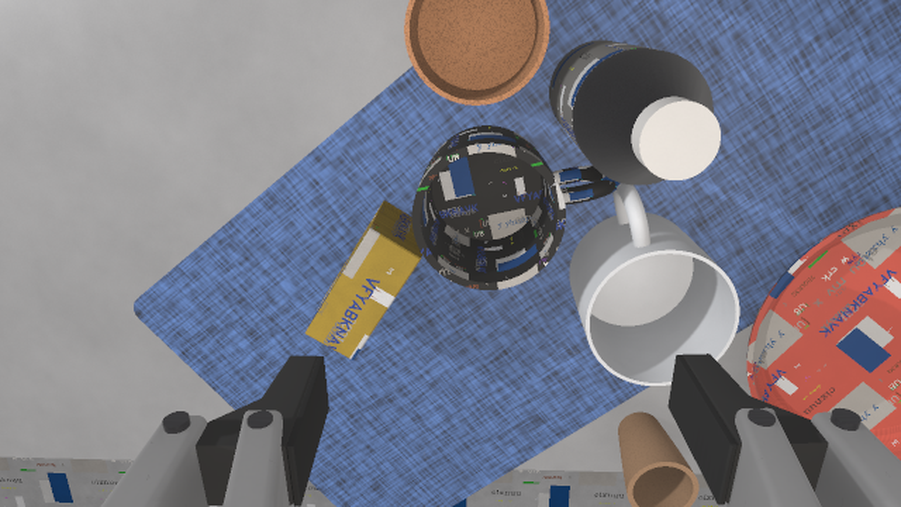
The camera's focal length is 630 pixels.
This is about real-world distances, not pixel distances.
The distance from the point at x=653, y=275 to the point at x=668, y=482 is 14.9 cm.
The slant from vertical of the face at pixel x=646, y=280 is 90 deg.
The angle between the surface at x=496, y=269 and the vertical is 1 deg.
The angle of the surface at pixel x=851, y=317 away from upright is 90 deg.
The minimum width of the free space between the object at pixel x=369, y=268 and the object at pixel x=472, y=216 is 0.6 cm.
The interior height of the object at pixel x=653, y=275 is 7.3 cm.
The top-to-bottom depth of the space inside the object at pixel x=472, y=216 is 6.8 cm.
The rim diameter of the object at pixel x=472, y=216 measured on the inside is 7.6 cm.
